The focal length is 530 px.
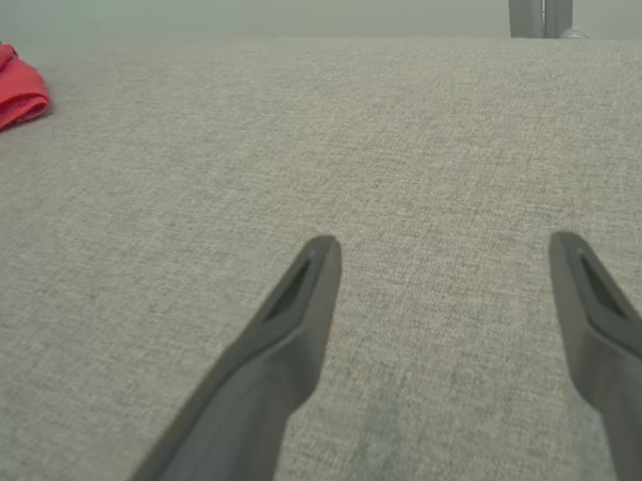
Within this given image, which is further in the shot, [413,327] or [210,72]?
[210,72]

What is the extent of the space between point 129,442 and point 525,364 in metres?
0.10

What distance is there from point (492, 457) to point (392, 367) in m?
0.03

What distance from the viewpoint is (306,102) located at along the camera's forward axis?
263 mm

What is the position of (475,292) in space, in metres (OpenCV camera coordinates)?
(0.043, 0.015, 0.145)

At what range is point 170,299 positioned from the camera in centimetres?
17.9

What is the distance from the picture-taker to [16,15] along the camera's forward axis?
98.7cm

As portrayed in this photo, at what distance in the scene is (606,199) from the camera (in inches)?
6.21

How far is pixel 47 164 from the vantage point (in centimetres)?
27.8

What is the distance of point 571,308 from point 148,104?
0.28 meters

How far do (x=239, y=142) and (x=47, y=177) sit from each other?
0.09 meters

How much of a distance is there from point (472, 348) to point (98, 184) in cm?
18.6

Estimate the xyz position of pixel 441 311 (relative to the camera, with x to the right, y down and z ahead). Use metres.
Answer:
(0.033, 0.020, 0.144)

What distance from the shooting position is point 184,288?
181mm

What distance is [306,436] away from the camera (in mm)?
130

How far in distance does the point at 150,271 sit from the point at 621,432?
0.16m

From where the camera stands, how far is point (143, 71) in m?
0.36

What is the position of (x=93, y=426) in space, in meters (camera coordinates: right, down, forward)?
(-0.058, 0.048, 0.153)

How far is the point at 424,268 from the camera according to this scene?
15.7cm

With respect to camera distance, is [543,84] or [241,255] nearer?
[241,255]

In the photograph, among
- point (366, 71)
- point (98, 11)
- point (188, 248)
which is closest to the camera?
point (188, 248)

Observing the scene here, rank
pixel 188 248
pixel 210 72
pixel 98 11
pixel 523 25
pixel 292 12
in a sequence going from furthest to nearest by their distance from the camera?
pixel 98 11 → pixel 292 12 → pixel 523 25 → pixel 210 72 → pixel 188 248

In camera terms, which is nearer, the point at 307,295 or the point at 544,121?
the point at 307,295
